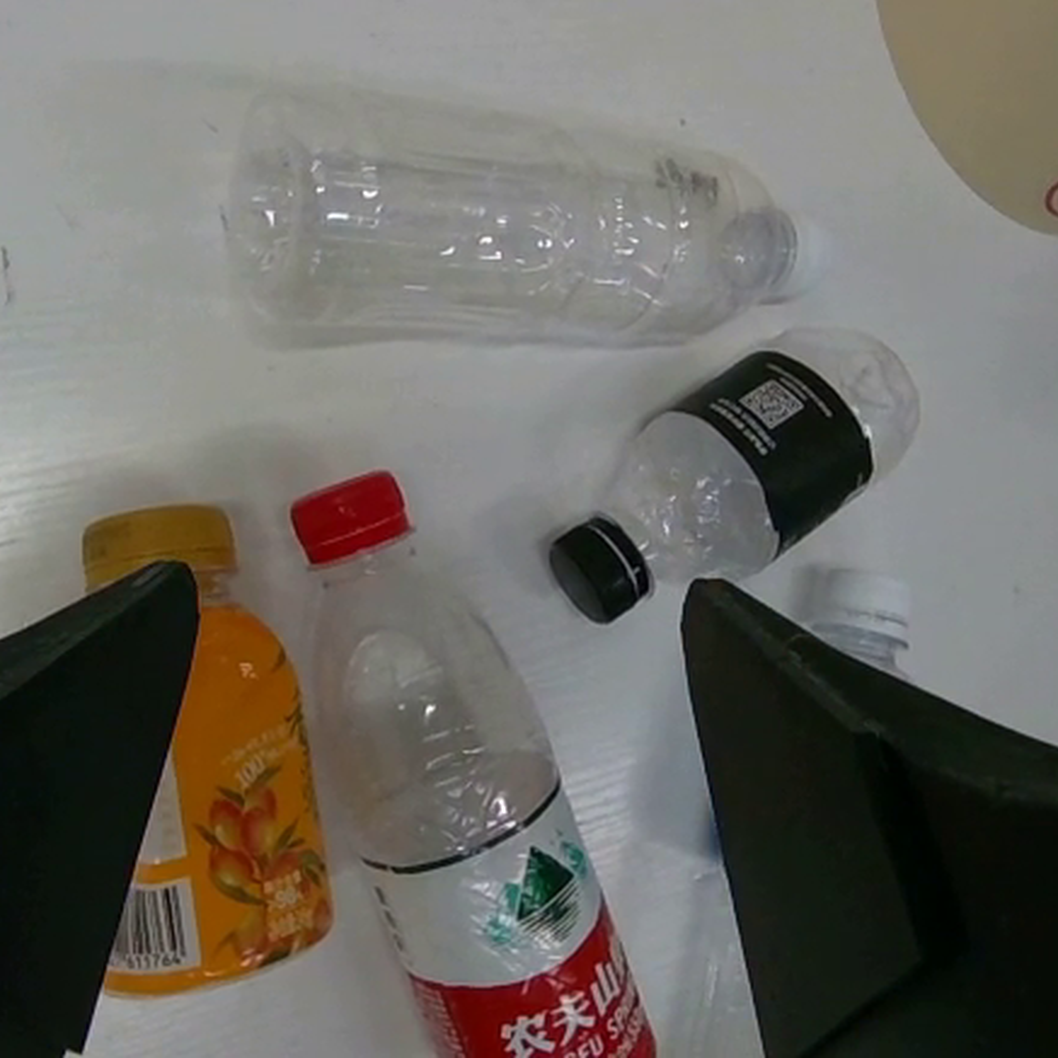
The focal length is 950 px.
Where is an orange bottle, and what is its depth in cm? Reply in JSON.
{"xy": [233, 894], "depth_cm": 21.9}
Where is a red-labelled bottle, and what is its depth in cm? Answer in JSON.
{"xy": [463, 834], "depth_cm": 25.2}
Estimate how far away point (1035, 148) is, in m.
0.384
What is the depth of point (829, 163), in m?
0.384
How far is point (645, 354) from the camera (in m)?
0.346
